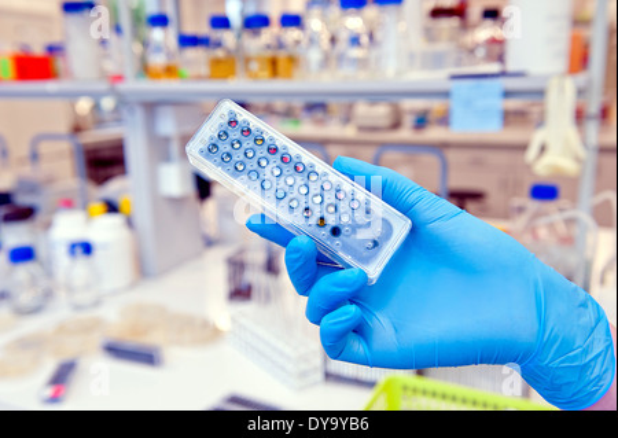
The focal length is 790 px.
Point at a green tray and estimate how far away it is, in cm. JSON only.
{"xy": [440, 397], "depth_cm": 59.9}
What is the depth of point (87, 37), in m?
0.87
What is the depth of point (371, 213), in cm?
47.9
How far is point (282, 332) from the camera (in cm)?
67.3
